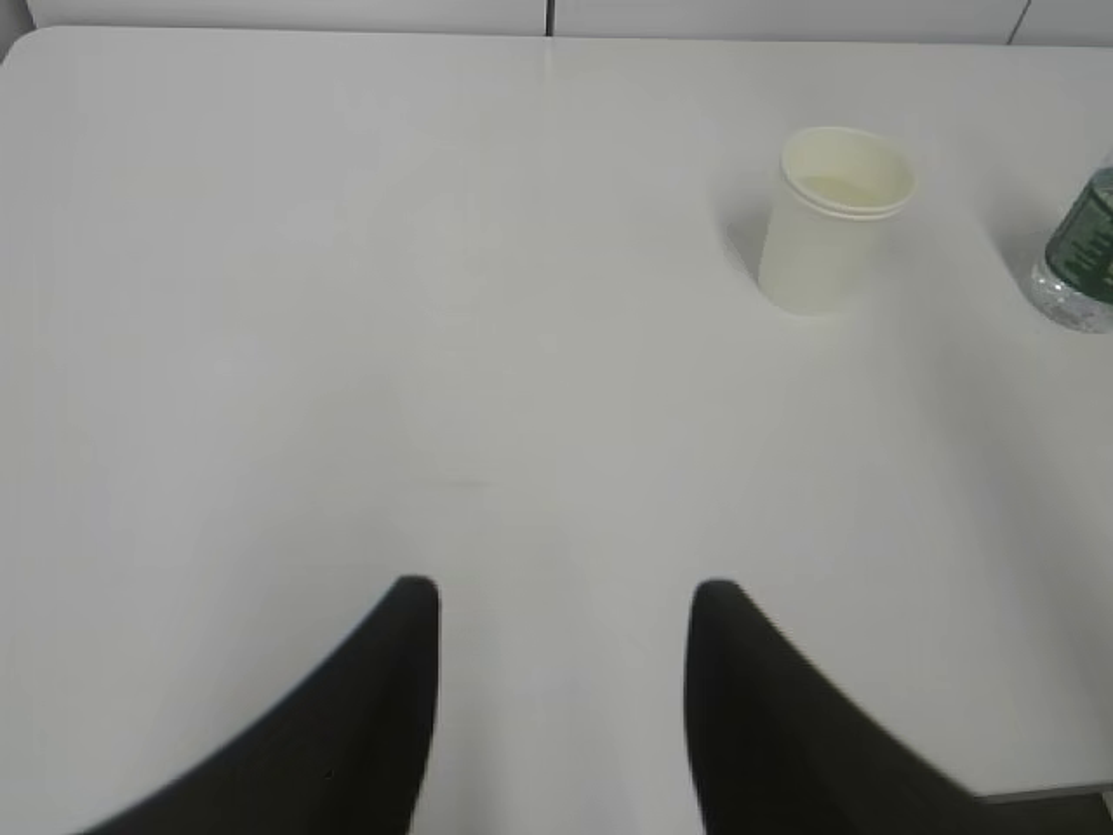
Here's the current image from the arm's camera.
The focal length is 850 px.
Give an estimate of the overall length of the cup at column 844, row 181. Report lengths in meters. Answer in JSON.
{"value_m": 0.096}
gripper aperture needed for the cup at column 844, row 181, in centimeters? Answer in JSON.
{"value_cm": 5.3}
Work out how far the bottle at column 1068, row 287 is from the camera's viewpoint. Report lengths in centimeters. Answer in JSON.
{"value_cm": 46.6}
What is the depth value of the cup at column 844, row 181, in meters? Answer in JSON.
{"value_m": 0.467}
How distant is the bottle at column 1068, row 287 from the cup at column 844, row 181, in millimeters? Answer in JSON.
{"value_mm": 133}
